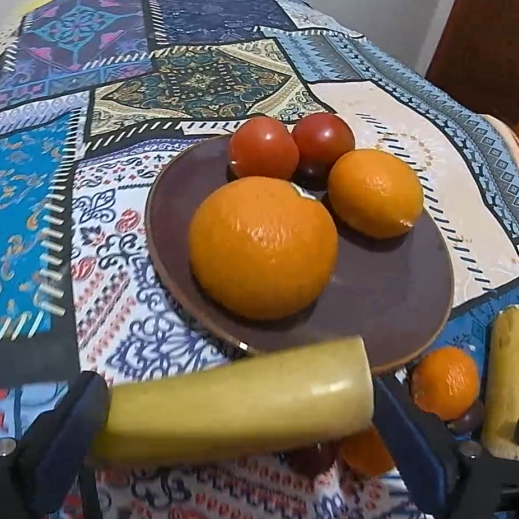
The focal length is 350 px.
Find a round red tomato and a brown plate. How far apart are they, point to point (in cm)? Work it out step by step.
Round red tomato: at (261, 145), depth ≈ 19.8 cm
Brown plate: at (389, 292), depth ≈ 19.1 cm
Gap in the image plane ≈ 11.7 cm
Depth gap = 19.8 − 19.1 = 0.7 cm
Distance = √(gap in the image plane² + depth gap²) = √(11.7² + 0.7²) = 11.7 cm
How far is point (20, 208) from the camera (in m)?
0.191
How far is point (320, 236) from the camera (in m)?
0.140
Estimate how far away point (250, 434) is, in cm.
10.3
